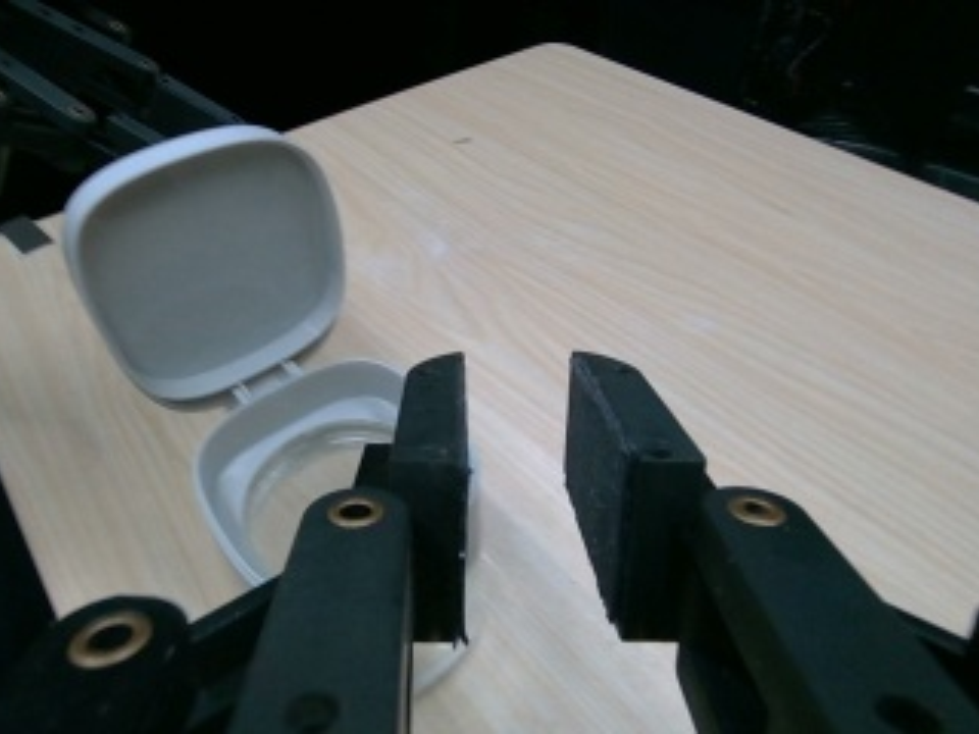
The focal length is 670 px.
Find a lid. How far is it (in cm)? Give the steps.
Position in the image: (203, 227)
Edge pixels: (94, 314), (329, 196)
Size in the image = sqrt((329 - 94)^2 + (314 - 196)^2) = 263 px
Actual size: about 7.2 cm
Distance from the camera = focal length * actual size / size in the image = 670 * 7.2 / 263 = 18.3 cm
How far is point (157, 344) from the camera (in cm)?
19.3
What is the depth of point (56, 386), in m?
0.355
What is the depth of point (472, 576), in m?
0.276
